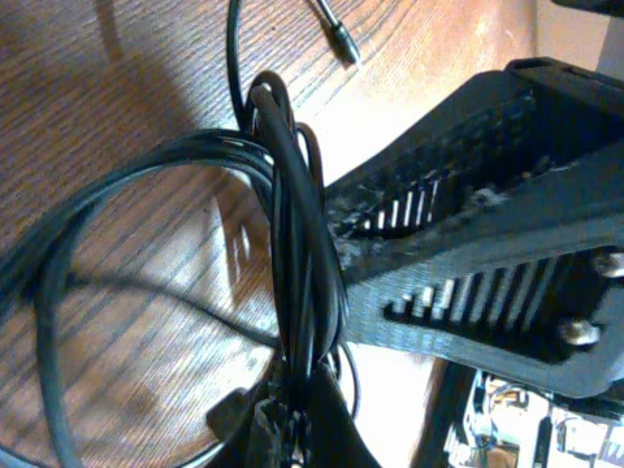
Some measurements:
Operator: Does the gap between the lens and the spot at pixel <471, 256> exceed 20 centimeters?
Robot: no
Operator: How far is the spot at pixel <521, 381> from where the picture was taken?
Robot: 10.8 centimeters
Operator: is the camera less than 30 centimeters away from the spot at pixel <173, 321>
Robot: yes
Operator: Is the spot at pixel <81, 77> set back farther from the camera than the spot at pixel <169, 389>?
Robot: no
Operator: Camera-to-spot at pixel <245, 221> range?
Robot: 16.8 centimeters
Operator: At what distance from the camera does the spot at pixel <115, 416> appear?
Robot: 12.9 centimeters
Operator: If you stretched a string from the spot at pixel <115, 416> straight to the spot at pixel <169, 389>, how long would it be?
Robot: 2.0 centimeters
